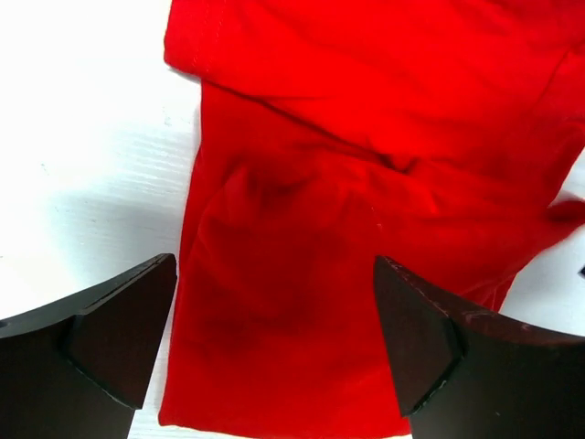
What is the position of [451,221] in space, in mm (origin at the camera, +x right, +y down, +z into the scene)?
(97, -1, 209)

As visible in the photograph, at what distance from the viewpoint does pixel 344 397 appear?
0.23m

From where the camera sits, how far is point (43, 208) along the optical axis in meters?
0.18

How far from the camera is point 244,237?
193 mm

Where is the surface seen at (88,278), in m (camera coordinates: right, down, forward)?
(-0.106, 0.030, 0.191)

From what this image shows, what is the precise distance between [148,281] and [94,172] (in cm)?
8.2

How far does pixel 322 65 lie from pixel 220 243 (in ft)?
0.34

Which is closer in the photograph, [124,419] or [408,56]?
[124,419]

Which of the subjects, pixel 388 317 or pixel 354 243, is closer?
pixel 388 317

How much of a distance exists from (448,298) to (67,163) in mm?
173

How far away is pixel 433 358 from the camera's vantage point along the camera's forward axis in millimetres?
87

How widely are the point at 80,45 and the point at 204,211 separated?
0.09 meters

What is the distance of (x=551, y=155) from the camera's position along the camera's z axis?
0.674 ft

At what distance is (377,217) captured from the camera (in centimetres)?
20.2

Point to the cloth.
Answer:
(366, 137)

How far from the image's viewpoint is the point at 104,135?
0.17 m

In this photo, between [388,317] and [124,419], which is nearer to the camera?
[124,419]

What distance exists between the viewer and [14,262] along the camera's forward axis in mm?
182
